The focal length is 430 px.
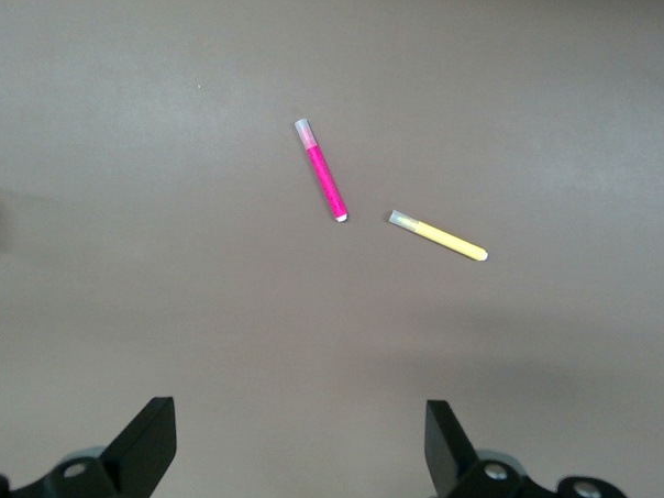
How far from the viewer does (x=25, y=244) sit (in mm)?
555

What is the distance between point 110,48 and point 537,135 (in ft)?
1.754

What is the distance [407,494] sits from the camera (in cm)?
59.8

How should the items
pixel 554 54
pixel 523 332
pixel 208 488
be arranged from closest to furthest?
1. pixel 554 54
2. pixel 523 332
3. pixel 208 488

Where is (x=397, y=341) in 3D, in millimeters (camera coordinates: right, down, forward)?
(87, 123, 566)

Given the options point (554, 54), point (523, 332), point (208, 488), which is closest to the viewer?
point (554, 54)

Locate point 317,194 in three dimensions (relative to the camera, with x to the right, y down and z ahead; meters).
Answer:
(-0.019, -0.069, 0.540)

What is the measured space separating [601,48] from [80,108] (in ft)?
2.106

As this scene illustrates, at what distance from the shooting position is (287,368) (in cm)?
57.4

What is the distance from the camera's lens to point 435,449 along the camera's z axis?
13.3 centimetres

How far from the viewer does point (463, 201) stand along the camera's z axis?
21.19 inches

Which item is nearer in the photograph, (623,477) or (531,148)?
(531,148)

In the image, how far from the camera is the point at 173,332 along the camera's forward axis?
1.866ft

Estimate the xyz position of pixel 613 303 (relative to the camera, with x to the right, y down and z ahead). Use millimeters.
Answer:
(372, 73, 554)

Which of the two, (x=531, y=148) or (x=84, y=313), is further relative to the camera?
(x=84, y=313)

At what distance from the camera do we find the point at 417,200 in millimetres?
539

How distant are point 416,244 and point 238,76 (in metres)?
0.304

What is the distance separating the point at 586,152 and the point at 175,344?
58.7 cm

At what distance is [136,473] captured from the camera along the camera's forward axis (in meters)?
0.120

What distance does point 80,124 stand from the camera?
20.95 inches

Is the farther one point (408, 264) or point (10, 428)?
point (10, 428)

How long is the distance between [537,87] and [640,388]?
42.7 cm

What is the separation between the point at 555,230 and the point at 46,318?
68.2 cm
